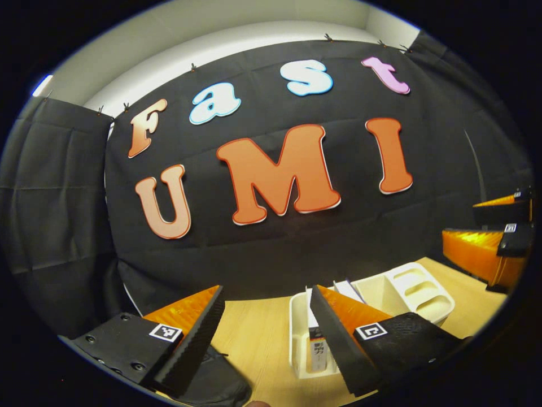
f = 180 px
Query: distance pixel (285, 266) and pixel (385, 96)
Measure in cm.
Result: About 87.5 centimeters
Query: distance pixel (258, 151) and pixel (111, 221)
Measure in cm.
Result: About 95.9 centimeters
Query: distance pixel (212, 206) and pixel (199, 258)
Measure in cm.
Result: About 26.3 centimeters
Query: From where this photo was taken, how far away is pixel (148, 216)? Measure in cm.
Result: About 70.5 centimeters
Query: what depth is pixel (385, 96) at
Measure in cm.
Result: About 49.3 centimeters
Query: Is pixel (258, 151) less than 30 centimeters from the camera?
Result: No
